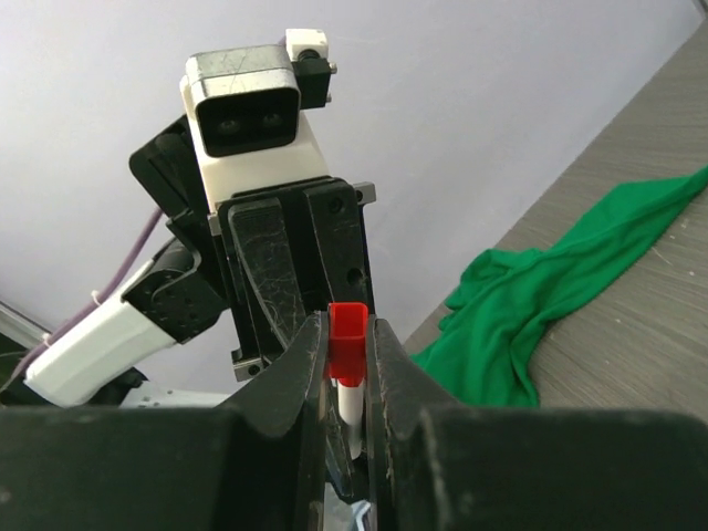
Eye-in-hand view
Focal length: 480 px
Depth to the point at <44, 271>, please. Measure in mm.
643 mm
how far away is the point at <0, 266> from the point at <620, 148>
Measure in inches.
31.6 in
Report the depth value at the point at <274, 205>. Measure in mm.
196 mm
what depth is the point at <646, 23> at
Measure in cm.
74.2 cm
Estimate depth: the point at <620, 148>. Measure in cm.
57.1 cm
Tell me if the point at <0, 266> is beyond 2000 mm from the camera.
No
